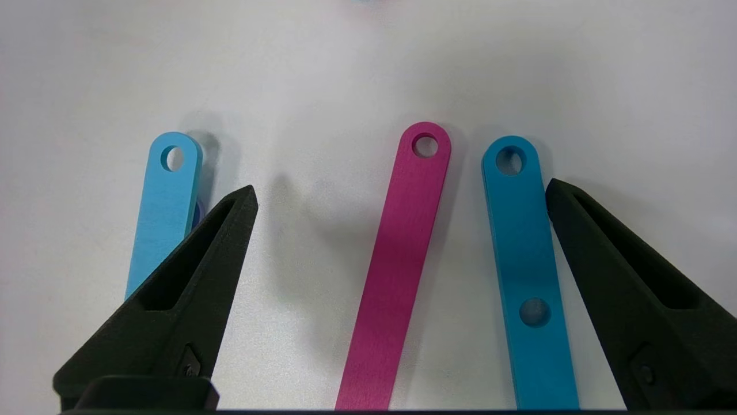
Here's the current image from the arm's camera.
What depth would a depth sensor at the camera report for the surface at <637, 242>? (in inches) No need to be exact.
about 4 in
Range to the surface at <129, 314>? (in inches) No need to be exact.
about 3 in
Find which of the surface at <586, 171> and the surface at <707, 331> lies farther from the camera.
the surface at <586, 171>
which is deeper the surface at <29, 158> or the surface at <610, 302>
the surface at <29, 158>
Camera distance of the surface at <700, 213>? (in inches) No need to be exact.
about 5 in
